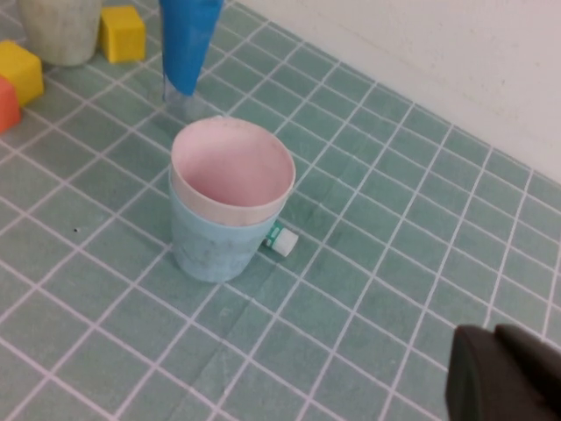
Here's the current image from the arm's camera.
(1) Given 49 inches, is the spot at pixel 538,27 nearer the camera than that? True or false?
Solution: True.
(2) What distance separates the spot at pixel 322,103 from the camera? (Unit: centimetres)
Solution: 56.2 centimetres.
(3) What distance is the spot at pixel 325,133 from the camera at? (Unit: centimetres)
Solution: 53.5 centimetres.
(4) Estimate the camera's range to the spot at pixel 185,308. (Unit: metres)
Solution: 0.384 metres.
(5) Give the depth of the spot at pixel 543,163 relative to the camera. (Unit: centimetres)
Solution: 59.0 centimetres.
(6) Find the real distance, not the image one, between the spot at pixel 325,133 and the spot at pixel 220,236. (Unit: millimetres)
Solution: 231 millimetres.
